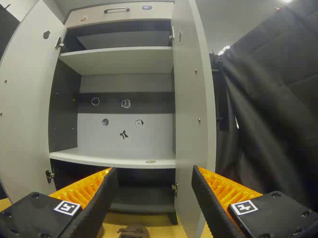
Identify whichever of the spot at pixel (201, 84) and the open shoe cabinet seen at (126, 58) lies farther from the camera.
[1] the open shoe cabinet seen at (126, 58)
[2] the spot at pixel (201, 84)

1

How far would I have to move to get from the open shoe cabinet seen at (126, 58) to the spot at pixel (269, 126) in a straight line?
[1] 0.942 m
[2] 1.369 m

1

Range to the spot at pixel (126, 36)?
[1] 0.330 m
[2] 0.596 m
[3] 1.076 m

2

Less than 2.5 m between the lens and the spot at pixel (234, 82)?
[1] Yes
[2] No

1

Report the depth value at the spot at pixel (121, 8).
[1] 0.821 m
[2] 0.468 m
[3] 1.442 m

2

The spot at pixel (191, 5) nearer to the lens than the spot at pixel (269, 126)?
[1] No
[2] Yes

2

